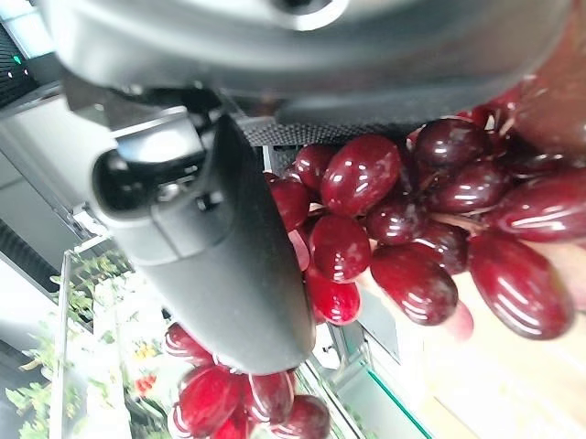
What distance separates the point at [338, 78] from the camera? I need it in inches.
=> The depth is 2 inches.
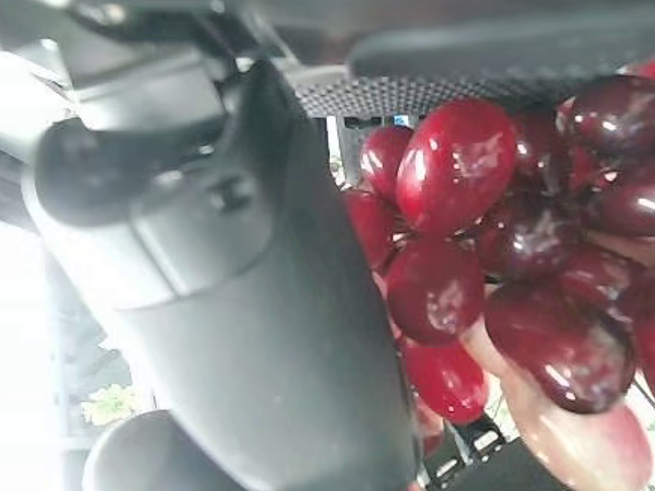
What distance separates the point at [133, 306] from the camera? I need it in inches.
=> The depth is 2 inches.
